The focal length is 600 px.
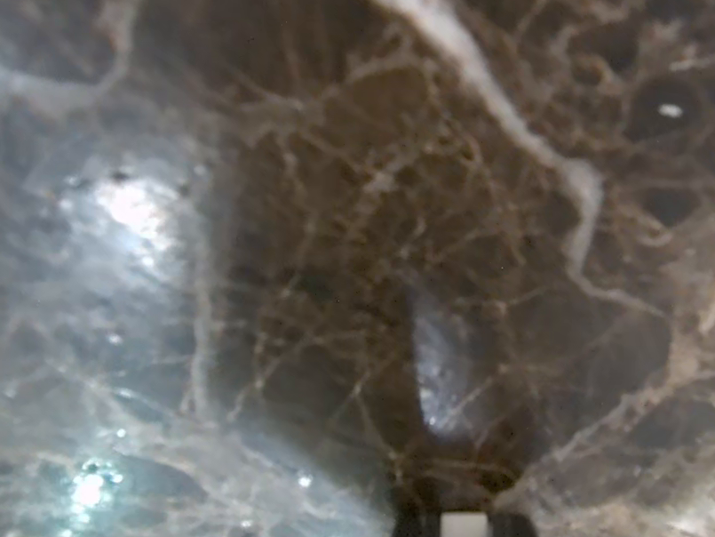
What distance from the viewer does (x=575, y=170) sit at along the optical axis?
65mm

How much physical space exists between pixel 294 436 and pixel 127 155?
0.042m

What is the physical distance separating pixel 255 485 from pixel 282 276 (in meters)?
0.034

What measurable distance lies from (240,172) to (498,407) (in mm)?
47

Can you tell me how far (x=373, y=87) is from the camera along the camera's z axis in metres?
0.061

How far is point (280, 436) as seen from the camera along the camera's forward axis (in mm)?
87

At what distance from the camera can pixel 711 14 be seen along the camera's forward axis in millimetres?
55

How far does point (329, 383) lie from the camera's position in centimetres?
8.2

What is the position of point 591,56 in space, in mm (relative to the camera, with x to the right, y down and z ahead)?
(25, -21, 58)

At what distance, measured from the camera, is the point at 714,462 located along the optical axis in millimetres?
92

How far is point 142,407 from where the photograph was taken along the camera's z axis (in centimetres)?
8.4

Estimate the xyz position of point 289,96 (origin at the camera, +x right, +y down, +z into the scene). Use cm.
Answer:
(-0.7, -1.7, 6.2)

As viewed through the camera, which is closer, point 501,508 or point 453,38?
point 453,38

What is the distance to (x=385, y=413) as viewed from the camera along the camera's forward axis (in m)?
0.085

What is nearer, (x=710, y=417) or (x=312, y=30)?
(x=312, y=30)

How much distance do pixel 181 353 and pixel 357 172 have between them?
3.2 centimetres

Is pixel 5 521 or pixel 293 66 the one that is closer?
pixel 293 66

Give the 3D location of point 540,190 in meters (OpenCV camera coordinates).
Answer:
(0.022, -0.009, 0.067)

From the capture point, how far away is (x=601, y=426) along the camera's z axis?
8.7cm

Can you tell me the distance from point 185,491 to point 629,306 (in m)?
0.067

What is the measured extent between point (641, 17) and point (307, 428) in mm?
65
